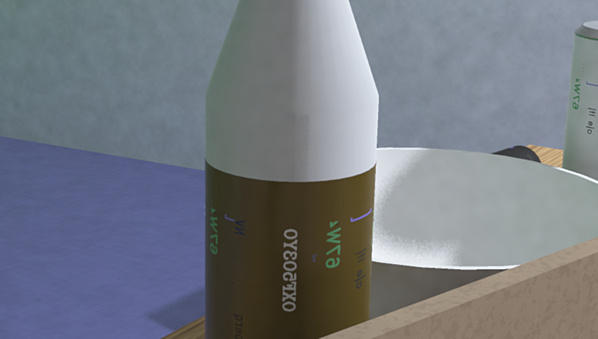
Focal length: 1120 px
(1) Which is nearer to us in this shot, point (489, 150) or point (70, 104)?
Solution: Point (489, 150).
(2) Which is nearer to us in this shot, point (335, 236) or point (381, 20)?
Solution: Point (335, 236).
(3) Which is nearer to us in this shot, point (556, 59) or point (61, 31)?
Solution: Point (556, 59).
